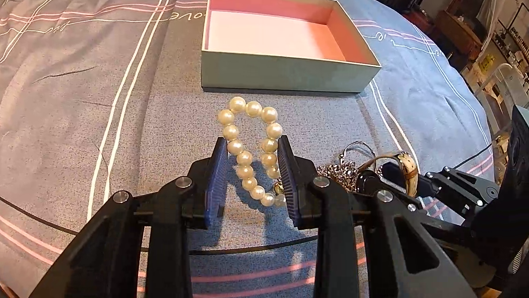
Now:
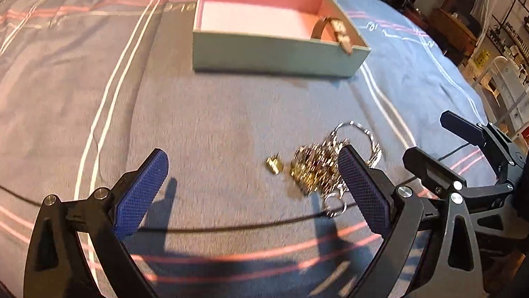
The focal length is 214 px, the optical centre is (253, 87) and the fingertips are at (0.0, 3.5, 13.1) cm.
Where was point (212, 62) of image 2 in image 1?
[221, 81]
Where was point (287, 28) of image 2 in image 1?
[297, 43]
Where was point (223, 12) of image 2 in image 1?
[231, 22]
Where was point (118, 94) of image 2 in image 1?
[125, 111]
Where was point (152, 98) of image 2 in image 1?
[160, 118]
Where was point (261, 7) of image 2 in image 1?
[270, 18]
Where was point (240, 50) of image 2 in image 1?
[250, 70]
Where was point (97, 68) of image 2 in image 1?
[103, 81]
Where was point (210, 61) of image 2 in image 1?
[219, 81]
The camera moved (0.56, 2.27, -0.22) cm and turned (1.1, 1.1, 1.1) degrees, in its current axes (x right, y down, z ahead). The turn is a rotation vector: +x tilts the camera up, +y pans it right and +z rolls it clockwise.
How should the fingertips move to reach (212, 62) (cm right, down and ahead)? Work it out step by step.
Match in image 1: (221, 81)
Lens distortion: small
With the camera's turn undone = (221, 81) rotated by (-1.1, -1.1, -1.1) degrees = (217, 86)
Disparity in y = 86 - 62 = 24 px
Pixels from centre = 86 - 87 = -1 px
Depth = (focal length * move down - pixels from centre * move ahead) / disparity = (214 * 2.27 - (-1) * (-0.22)) / 24 = (485.78 - 0.22) / 24 = 485.56 / 24 = 20.2 cm
Right of the camera = (x - centre x) * depth / focal length = (212 - 253) * 20.2 / 214 = -3.9 cm
Down from the camera = (y - centre y) * depth / focal length = (62 - 87) * 20.2 / 214 = -2.4 cm
From the fingertips = (right, down, depth) - fingertips = (-3.9, -2.4, 20.2) - (0.0, 3.5, 13.1) = (-3.9, -5.9, 7.1) cm
Between the fingers? no
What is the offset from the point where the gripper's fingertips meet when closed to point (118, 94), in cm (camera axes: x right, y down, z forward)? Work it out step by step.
Match in image 1: (125, 111)
Lens distortion: too large to triangulate
Depth by eye ≈ 18.0 cm
Right of the camera ≈ -13.2 cm
Down from the camera ≈ 0.6 cm
From the fingertips = (right, down, depth) - fingertips = (-13.2, 0.6, 18.0) - (0.0, 3.5, 13.1) = (-13.2, -2.9, 4.9) cm
Between the fingers? no
